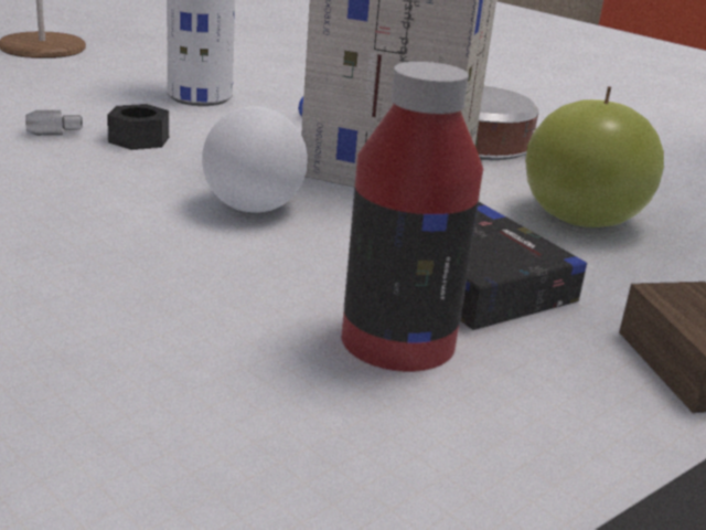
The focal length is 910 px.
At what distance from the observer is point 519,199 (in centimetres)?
59.8

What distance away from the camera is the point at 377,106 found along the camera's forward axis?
1.851 ft

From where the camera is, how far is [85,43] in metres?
0.851

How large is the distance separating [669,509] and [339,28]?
35.1cm

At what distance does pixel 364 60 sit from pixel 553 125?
0.120 metres

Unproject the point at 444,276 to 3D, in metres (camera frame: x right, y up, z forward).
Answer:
(0.038, -0.005, 0.382)

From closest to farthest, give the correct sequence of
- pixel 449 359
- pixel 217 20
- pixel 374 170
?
1. pixel 374 170
2. pixel 449 359
3. pixel 217 20

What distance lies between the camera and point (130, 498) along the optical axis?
1.023ft

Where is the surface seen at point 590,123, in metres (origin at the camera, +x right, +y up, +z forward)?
(0.137, 0.082, 0.525)

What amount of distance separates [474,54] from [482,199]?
9.5 centimetres

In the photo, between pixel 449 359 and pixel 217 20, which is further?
pixel 217 20

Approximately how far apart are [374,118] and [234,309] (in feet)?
0.617

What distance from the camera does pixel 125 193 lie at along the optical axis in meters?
0.552

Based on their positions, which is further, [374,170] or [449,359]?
[449,359]

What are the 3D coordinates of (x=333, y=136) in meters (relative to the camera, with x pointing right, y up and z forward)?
(-0.012, 0.083, 0.582)

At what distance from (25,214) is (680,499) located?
0.374m

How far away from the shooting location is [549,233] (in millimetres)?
551

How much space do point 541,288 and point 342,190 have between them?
0.179 metres

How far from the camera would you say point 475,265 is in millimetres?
447

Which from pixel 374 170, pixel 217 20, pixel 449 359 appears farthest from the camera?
pixel 217 20

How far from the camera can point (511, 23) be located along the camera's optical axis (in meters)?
1.138

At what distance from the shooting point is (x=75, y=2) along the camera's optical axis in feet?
3.424
